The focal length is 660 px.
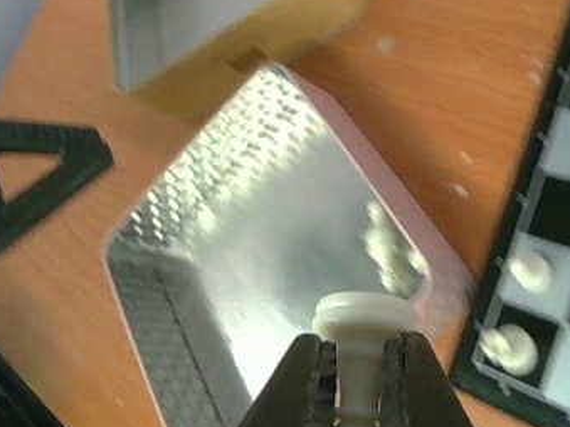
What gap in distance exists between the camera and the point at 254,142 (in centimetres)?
43.0

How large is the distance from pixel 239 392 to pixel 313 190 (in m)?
0.125

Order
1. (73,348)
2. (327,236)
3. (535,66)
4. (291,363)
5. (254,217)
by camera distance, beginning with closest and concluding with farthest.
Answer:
1. (291,363)
2. (535,66)
3. (327,236)
4. (254,217)
5. (73,348)

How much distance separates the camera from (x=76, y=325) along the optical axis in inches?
20.17

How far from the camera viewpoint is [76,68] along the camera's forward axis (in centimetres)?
59.6

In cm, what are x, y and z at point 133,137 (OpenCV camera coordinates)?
(-11.6, -6.0, 52.2)

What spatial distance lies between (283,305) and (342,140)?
113 mm

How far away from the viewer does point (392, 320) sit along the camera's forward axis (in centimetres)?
10.2

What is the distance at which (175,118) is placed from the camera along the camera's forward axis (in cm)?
49.6

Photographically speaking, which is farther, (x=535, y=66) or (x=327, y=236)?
(x=327, y=236)

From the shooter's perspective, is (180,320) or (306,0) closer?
(306,0)

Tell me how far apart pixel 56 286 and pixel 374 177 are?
31.2cm

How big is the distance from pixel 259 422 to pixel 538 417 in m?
0.251

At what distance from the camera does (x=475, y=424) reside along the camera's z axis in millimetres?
318

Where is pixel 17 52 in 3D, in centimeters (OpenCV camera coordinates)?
(-26.5, -16.1, 66.9)

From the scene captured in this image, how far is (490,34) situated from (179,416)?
272 mm

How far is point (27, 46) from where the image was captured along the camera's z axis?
658mm

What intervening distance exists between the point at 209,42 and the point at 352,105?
0.320ft

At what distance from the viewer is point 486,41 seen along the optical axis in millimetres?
350

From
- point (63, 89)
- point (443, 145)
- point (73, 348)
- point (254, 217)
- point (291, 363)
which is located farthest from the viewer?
point (63, 89)

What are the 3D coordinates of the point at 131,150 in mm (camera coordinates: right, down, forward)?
(-117, -50, 519)

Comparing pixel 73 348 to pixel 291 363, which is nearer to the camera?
pixel 291 363

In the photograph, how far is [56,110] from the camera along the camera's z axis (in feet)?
1.964
